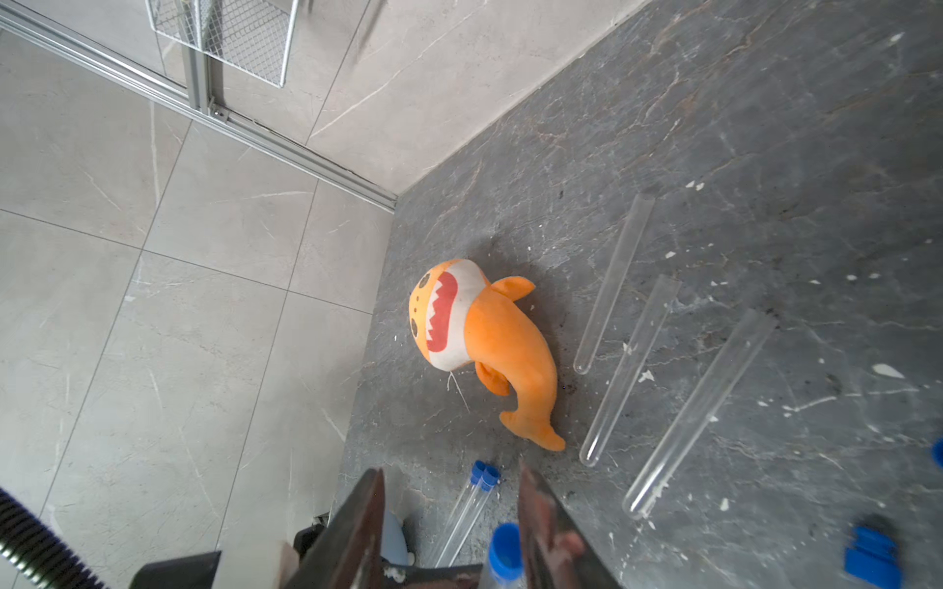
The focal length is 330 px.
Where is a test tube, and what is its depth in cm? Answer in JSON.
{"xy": [754, 328], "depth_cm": 20.3}
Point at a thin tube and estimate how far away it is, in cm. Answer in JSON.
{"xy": [643, 203], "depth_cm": 28.1}
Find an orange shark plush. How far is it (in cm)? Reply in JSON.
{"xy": [469, 324], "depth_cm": 32.7}
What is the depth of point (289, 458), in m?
0.686
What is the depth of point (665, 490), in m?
0.221
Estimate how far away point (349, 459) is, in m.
0.657
